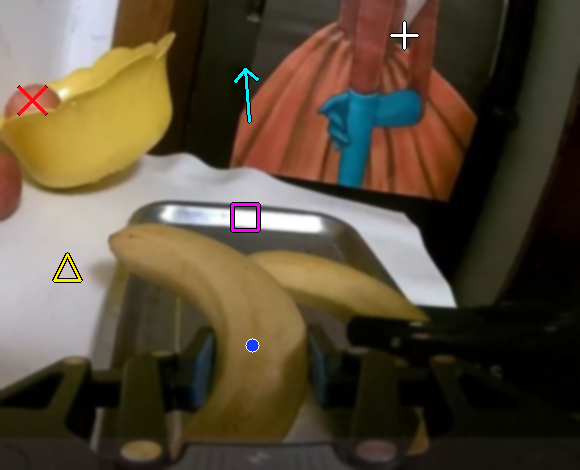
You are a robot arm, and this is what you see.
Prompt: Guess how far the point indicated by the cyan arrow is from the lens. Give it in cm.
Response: 71.8 centimetres

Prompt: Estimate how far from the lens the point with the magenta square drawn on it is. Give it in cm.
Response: 37.2 centimetres

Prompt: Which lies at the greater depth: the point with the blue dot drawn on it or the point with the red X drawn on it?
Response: the point with the red X drawn on it

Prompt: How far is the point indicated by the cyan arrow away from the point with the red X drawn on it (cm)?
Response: 47.0 centimetres

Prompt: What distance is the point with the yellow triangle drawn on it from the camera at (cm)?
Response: 25.3 centimetres

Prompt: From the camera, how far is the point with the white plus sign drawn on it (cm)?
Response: 77.0 centimetres

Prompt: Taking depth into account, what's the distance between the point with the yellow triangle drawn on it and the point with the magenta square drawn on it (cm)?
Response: 17.0 centimetres

